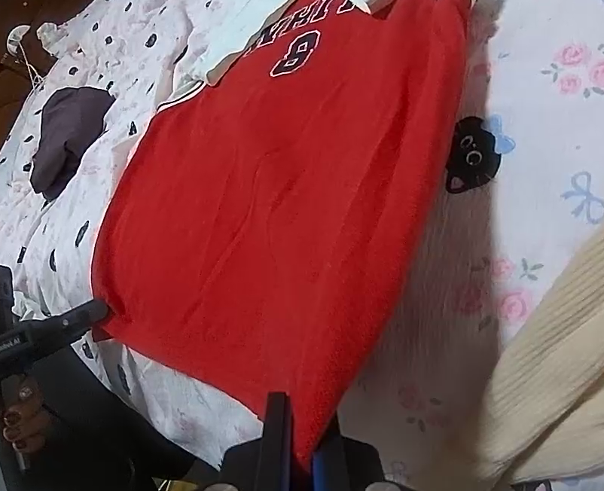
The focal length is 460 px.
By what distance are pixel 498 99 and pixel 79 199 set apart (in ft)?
1.694

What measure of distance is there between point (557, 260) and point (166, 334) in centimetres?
23.1

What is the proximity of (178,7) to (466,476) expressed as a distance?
95.1 cm

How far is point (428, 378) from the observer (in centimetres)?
15.5

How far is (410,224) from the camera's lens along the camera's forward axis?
0.434 feet

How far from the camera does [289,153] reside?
0.809 feet

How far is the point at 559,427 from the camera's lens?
0.367 feet

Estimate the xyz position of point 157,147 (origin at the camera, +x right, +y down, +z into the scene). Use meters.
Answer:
(-0.130, -0.090, 0.399)

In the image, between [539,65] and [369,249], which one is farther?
[539,65]

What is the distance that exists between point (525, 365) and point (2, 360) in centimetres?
36.7

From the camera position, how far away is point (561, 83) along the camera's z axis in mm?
148

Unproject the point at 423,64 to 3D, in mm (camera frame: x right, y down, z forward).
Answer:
(51, -78, 182)

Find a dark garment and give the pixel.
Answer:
(69, 139)

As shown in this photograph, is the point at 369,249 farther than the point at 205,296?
No

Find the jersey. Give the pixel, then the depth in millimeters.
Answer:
(280, 199), 234 millimeters

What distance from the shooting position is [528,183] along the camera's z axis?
0.475 ft

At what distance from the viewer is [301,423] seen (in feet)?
0.325

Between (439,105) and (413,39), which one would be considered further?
(413,39)

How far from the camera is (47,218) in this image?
720mm
